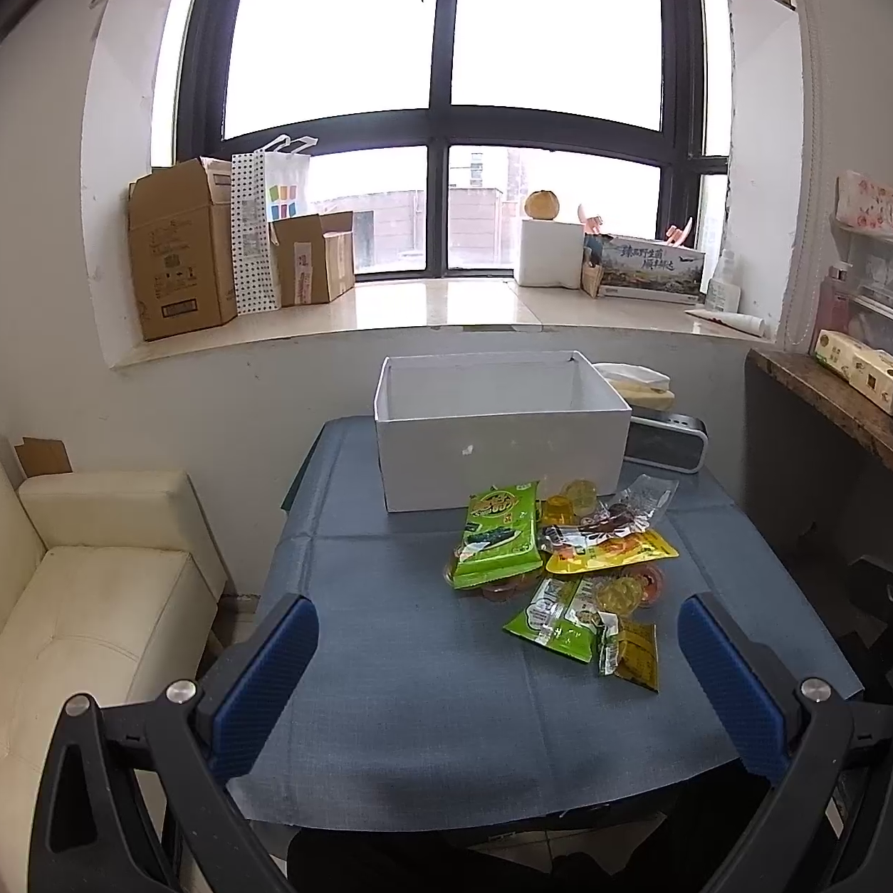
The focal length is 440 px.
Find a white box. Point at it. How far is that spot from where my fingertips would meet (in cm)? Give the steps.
Where the fingertips would meet: pixel (500, 583), depth ≈ 13.1 cm
White box: pixel (467, 424), depth ≈ 45.0 cm
Forward = object depth − fingertip depth = 45.0 − 13.1 = 31.9 cm
Right of the fingertips ≈ -3.4 cm
Down from the fingertips ≈ -8.0 cm
Straight-line distance = √(forward² + right² + down²) = √(31.9² + (-3.4)² + (-8.0)²) = 33.1 cm
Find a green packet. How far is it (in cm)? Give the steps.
Location: (499, 537)
Edges: (462, 538), (535, 532)
Apparent size = √((535 − 462)² + (538 − 532)²) = 73 px
True size ≈ 6.9 cm
Distance = focal length × true size / apparent size = 440 × 6.9 / 73 = 41.6 cm
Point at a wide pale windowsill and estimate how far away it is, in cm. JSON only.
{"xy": [416, 303], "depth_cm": 86.9}
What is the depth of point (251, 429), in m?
0.745
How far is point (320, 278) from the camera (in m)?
0.854
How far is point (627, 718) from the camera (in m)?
0.293
